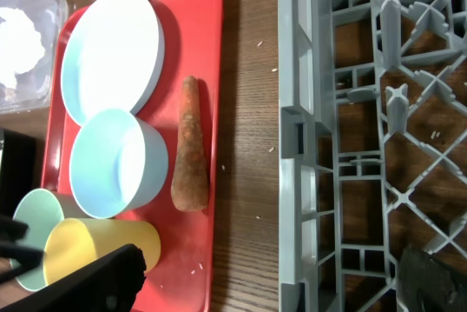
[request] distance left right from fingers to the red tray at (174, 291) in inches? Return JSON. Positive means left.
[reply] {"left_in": 4.0}
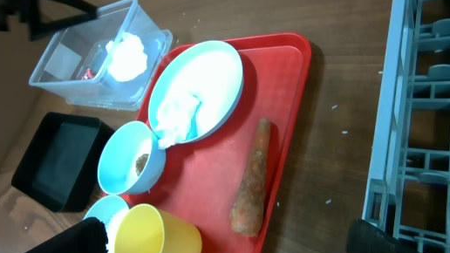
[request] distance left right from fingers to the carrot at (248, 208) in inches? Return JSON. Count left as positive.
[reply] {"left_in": -0.9}
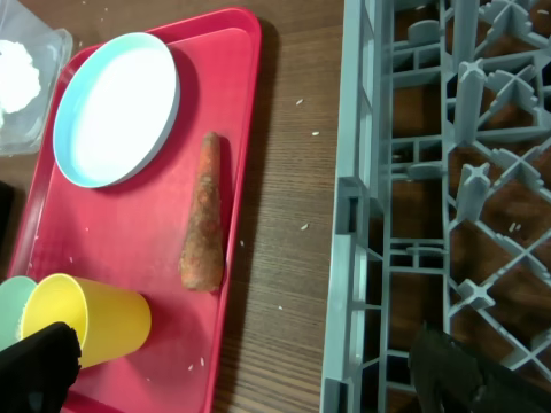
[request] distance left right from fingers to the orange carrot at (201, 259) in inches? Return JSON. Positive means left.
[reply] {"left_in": 1.3}
